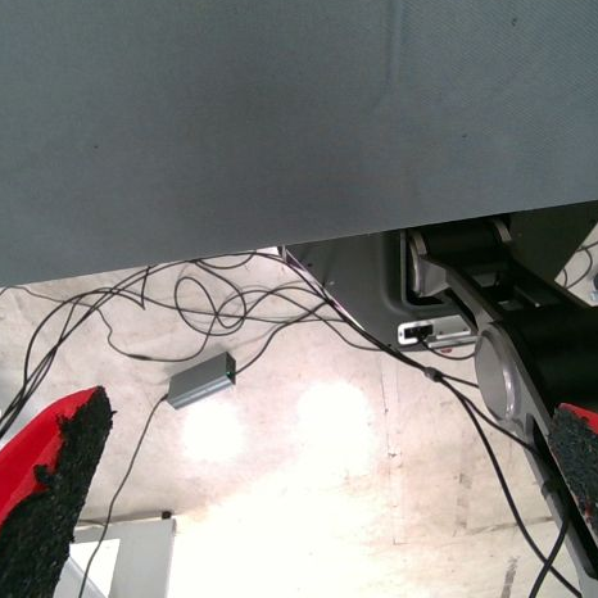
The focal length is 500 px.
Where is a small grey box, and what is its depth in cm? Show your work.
Location: (207, 379)
Edge pixels: (167, 395), (235, 366)
Apparent span = sqrt((235 - 167)^2 + (395 - 366)^2) = 74 px
True span: about 21.6 cm
Distance = focal length * true span / apparent span = 500 * 21.6 / 74 = 145.9 cm
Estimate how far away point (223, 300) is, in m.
1.321
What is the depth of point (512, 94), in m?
0.205
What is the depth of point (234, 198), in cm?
22.4
